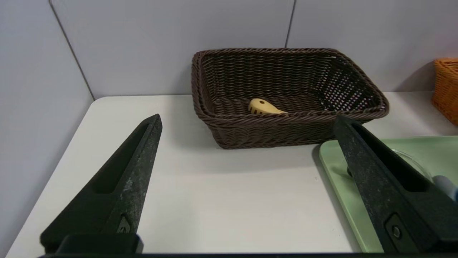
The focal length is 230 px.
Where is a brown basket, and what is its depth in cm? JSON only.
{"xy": [286, 82], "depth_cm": 48.6}
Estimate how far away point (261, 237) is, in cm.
29.8
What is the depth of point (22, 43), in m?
0.313
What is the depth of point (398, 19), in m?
0.432
